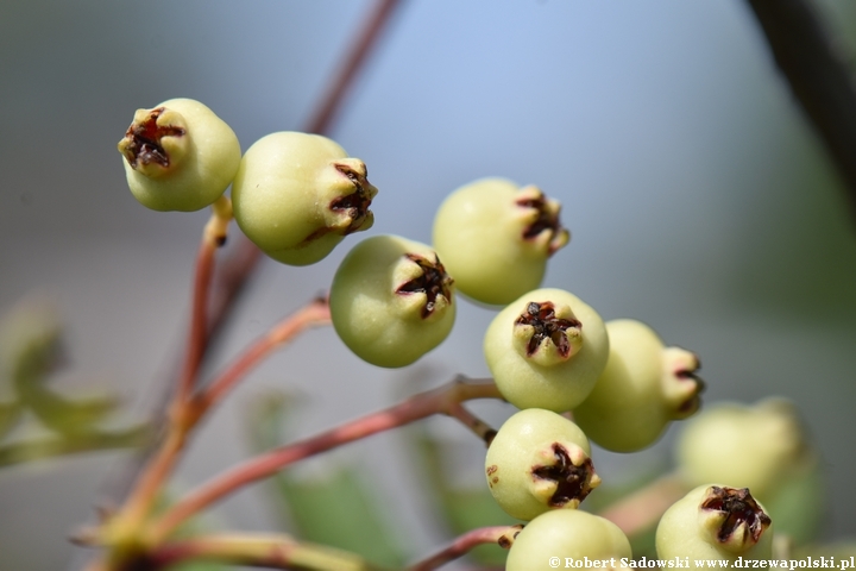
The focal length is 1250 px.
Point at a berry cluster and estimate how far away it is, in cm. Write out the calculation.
Position in the image: (518, 337)
Endpoints: (157, 108), (770, 532)
Apparent span = √((770 - 157)² + (532 - 108)²) = 745 px
Actual span ≈ 4.2 cm
Distance from the camera = focal length × actual span / apparent span = 1250 × 4.2 / 745 = 7.0 cm
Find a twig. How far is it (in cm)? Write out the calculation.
Position in the image: (322, 444)
Endpoints: (156, 522), (491, 382)
Apparent span = √((491 - 156)² + (522 - 382)²) = 363 px
Actual span ≈ 2.3 cm
Distance from the camera = focal length × actual span / apparent span = 1250 × 2.3 / 363 = 7.9 cm
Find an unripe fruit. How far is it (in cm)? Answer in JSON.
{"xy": [300, 196], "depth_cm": 6.9}
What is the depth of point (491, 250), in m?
0.077
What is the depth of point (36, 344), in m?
0.092
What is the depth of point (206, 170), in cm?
6.9
